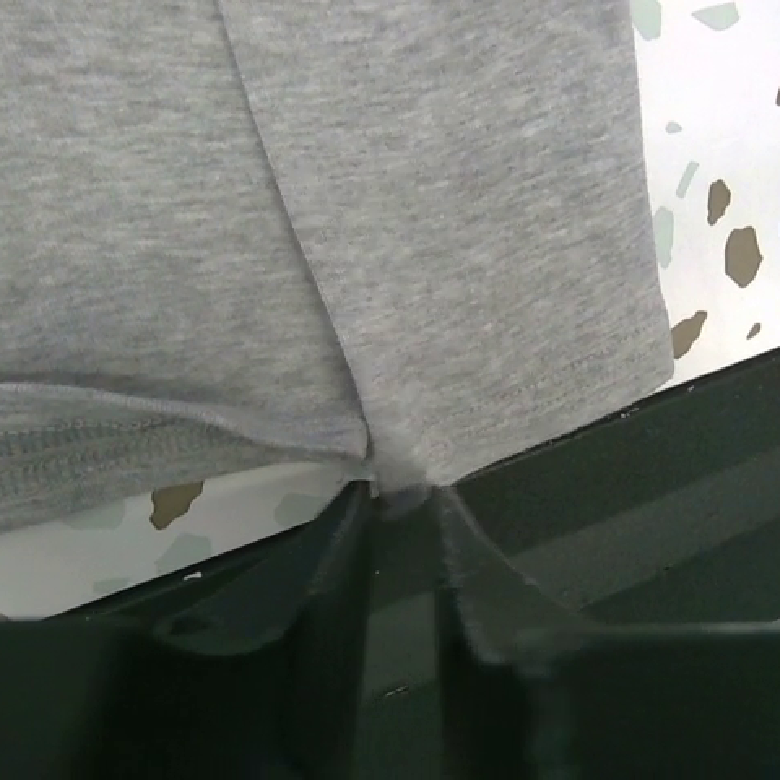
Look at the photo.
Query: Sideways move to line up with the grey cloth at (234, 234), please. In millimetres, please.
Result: Left 35 mm.
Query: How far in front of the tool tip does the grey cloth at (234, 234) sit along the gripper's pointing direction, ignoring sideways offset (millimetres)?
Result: 37 mm.
